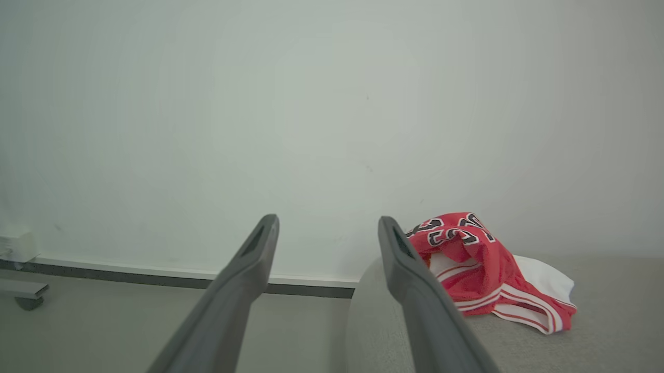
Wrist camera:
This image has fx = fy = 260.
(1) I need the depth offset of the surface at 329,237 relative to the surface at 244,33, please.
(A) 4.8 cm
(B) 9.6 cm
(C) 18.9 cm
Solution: C
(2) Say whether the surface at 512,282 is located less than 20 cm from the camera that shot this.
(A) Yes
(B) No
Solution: B
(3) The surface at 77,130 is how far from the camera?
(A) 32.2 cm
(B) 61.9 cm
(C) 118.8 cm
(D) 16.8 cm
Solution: B
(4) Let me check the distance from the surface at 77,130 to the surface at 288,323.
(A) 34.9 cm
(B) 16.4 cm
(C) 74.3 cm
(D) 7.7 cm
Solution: C
